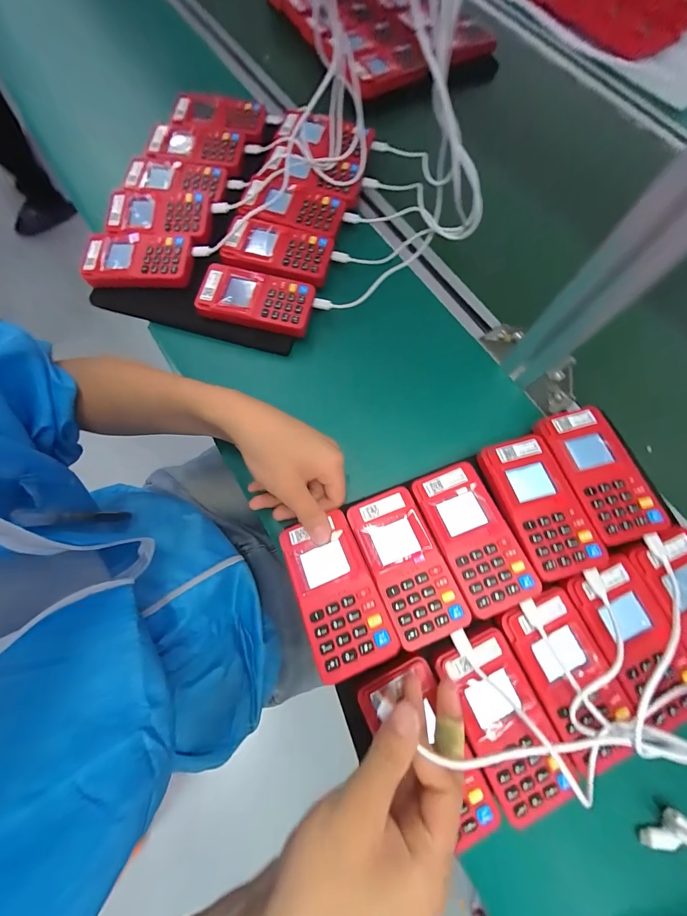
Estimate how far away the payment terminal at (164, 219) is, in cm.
37.1
